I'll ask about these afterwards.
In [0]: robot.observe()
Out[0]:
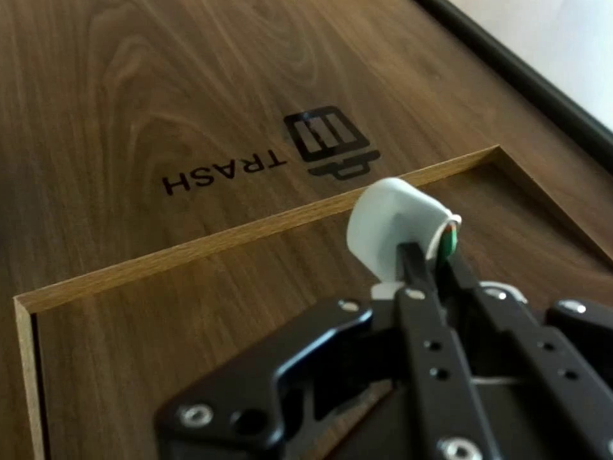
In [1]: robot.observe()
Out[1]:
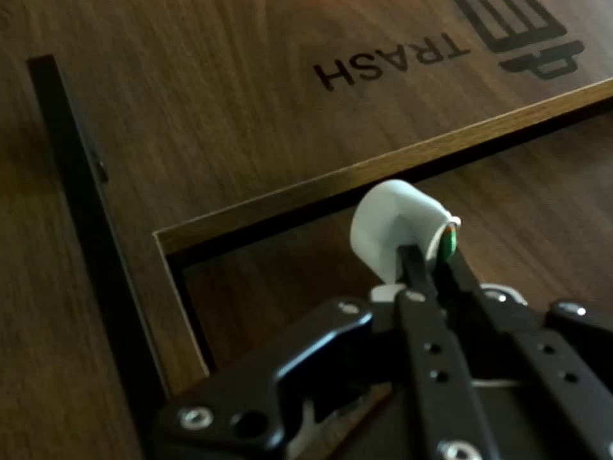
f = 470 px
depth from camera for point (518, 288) 19.1 cm
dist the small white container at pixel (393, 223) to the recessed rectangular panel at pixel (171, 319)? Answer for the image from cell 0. 15.6 cm
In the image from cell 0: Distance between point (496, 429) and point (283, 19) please 43.4 cm
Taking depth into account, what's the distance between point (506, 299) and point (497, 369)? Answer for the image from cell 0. 2.2 cm
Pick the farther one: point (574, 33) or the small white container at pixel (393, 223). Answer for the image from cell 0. Point (574, 33)
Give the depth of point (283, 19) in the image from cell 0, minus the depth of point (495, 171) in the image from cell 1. 22.0 cm
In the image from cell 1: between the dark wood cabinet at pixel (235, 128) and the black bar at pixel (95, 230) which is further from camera The dark wood cabinet
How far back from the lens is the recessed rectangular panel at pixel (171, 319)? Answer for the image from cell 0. 26.8 cm
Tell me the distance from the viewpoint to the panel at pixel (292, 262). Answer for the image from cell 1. 19.3 cm
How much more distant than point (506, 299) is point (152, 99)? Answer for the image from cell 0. 24.1 cm
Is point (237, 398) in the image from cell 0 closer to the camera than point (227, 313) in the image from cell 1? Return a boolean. True
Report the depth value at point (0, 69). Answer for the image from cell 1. 20.4 cm
